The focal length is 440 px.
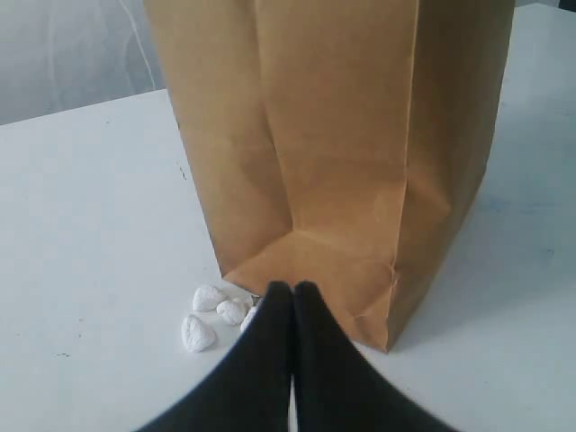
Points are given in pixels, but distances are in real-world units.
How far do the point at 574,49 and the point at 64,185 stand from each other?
730 mm

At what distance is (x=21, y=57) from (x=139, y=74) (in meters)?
0.169

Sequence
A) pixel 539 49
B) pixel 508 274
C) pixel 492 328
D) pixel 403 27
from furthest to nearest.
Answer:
pixel 539 49 → pixel 508 274 → pixel 492 328 → pixel 403 27

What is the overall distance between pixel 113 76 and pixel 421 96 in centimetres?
67.9

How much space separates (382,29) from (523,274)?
9.73 inches

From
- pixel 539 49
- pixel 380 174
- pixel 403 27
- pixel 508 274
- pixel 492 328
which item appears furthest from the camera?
pixel 539 49

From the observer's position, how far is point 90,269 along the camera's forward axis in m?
0.368

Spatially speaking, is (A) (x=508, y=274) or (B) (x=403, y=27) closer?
(B) (x=403, y=27)

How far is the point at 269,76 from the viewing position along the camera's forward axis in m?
0.188

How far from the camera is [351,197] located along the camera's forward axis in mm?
204

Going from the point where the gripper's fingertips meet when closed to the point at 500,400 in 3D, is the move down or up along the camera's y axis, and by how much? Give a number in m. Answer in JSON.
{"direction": "down", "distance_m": 0.081}

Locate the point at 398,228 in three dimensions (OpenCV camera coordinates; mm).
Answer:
(50, 14, 200)

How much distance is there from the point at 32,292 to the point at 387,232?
0.293 meters

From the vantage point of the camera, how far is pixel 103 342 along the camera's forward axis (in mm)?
306

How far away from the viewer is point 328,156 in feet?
0.632

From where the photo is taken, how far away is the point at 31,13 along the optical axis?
2.160 feet

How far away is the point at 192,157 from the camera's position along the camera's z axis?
25.1 centimetres

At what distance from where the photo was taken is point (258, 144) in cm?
21.5

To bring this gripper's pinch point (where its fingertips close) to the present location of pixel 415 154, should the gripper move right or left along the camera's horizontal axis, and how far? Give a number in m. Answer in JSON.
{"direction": "right", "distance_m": 0.050}

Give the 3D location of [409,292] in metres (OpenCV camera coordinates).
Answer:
(0.068, 0.054, 0.248)

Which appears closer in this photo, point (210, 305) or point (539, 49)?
point (210, 305)

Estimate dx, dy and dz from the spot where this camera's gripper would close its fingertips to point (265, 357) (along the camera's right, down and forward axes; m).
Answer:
(-0.006, -0.003, -0.040)

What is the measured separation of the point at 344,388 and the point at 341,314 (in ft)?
0.658

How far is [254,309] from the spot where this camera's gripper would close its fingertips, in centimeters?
20.1

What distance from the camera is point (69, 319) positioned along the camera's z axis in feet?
1.068

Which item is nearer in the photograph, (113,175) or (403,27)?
(403,27)

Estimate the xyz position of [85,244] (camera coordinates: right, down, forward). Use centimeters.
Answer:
(-17.8, 4.3, 39.6)
